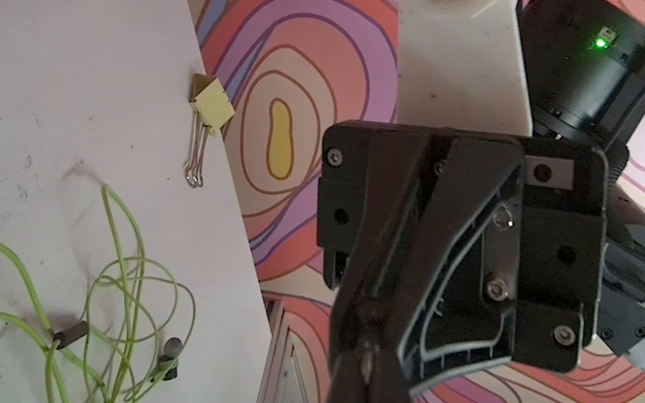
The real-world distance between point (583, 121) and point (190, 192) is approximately 317 mm.
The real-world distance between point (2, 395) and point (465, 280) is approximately 206 mm.
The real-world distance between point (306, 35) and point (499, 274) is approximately 416 mm.
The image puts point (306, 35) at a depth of 525 mm.
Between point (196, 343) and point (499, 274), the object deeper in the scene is point (196, 343).
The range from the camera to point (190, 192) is 438 mm.
